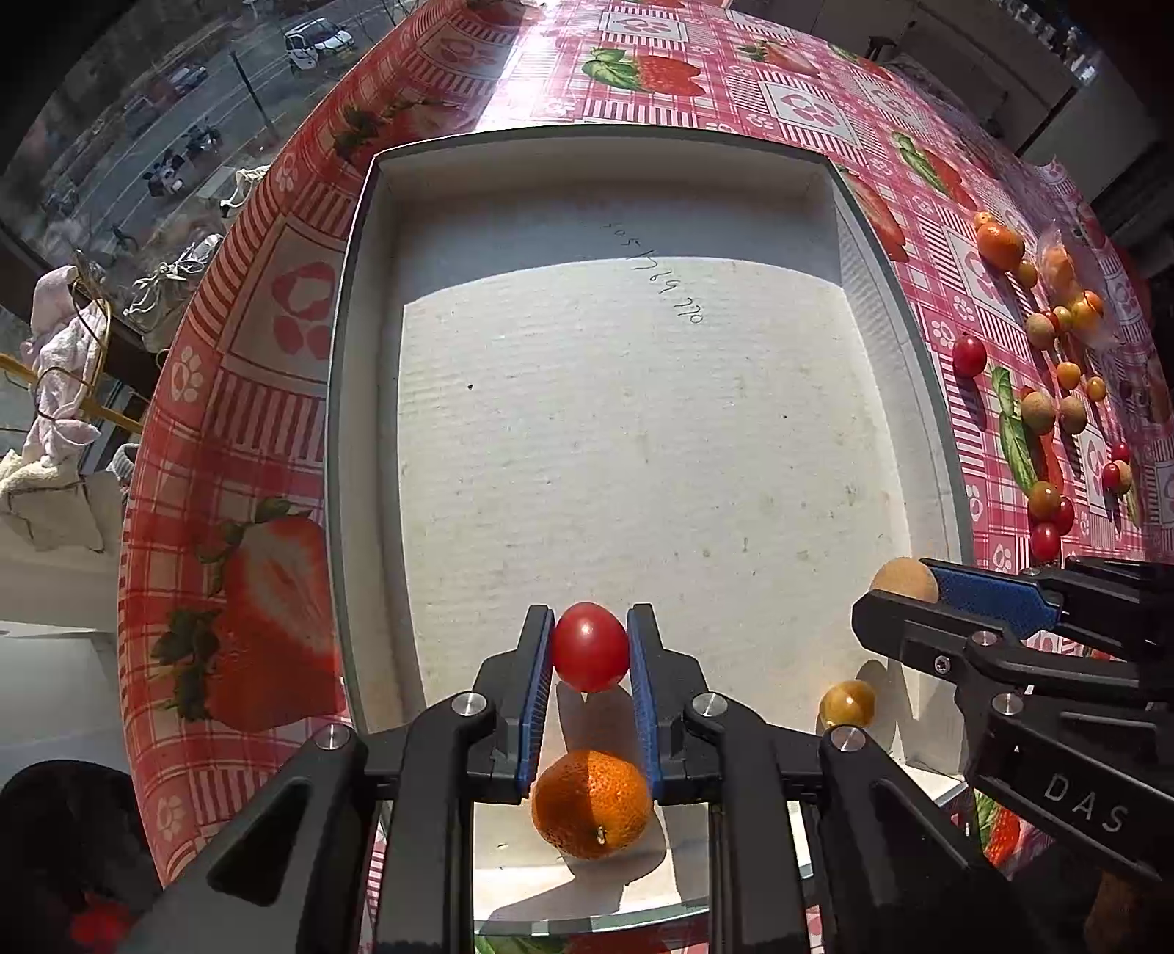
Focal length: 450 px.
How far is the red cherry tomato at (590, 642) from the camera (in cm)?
11.9
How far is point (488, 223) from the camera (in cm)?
16.6
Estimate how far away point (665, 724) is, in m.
0.075
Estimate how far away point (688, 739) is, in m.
0.074
